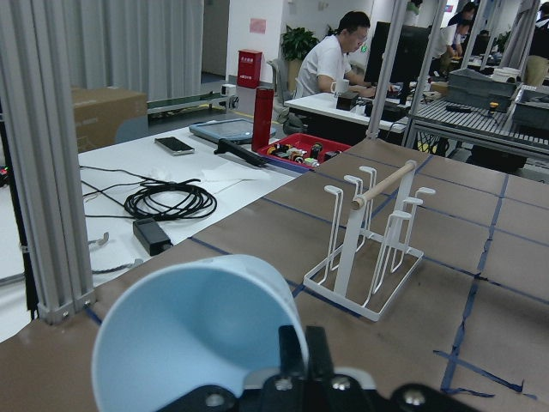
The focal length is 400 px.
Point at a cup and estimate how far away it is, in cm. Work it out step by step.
Pixel: (340, 86)
Edge pixels: (331, 91), (348, 81)
Apparent size = √((348 − 331)² + (91 − 81)²) = 20 px
True size ≈ 12.6 cm
Depth = focal length × true size ÷ apparent size = 400 × 12.6 ÷ 20 = 252.0 cm
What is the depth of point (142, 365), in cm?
18.0
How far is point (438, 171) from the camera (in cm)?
122.6
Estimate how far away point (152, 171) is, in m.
1.18
